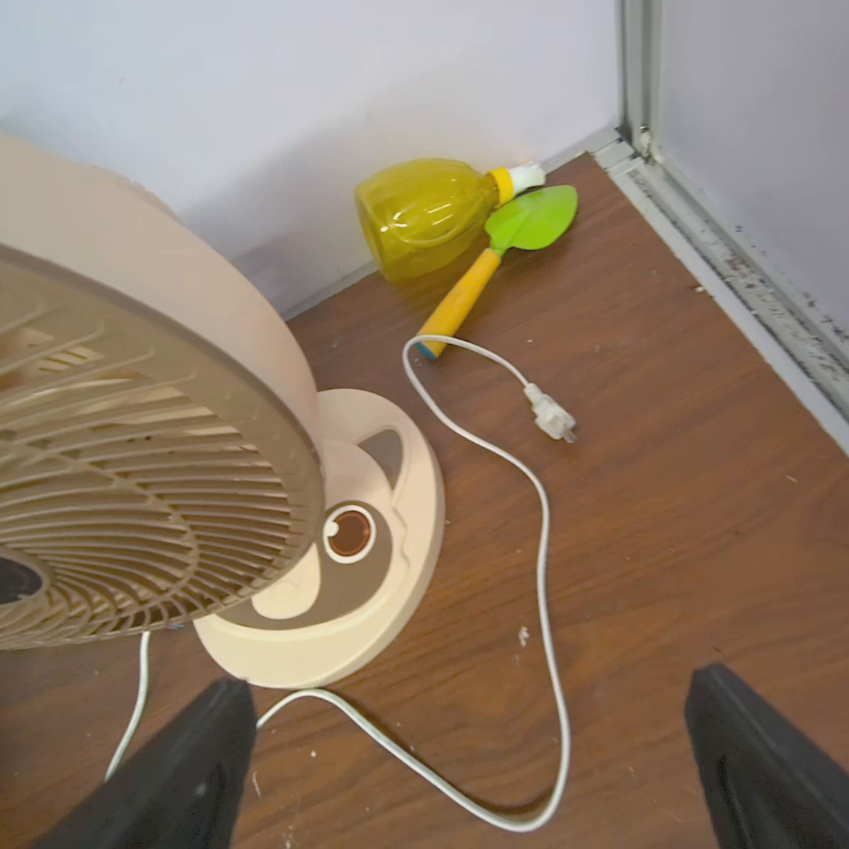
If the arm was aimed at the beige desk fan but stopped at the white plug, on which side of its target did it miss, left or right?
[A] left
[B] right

[B] right

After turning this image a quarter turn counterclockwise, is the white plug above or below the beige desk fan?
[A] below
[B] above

[B] above

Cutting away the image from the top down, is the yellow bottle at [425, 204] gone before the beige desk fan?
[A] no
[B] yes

[B] yes

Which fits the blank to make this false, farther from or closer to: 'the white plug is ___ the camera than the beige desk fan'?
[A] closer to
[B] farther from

[A] closer to

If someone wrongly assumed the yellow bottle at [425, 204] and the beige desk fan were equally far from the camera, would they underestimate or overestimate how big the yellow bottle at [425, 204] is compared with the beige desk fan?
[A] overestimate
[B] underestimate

[B] underestimate

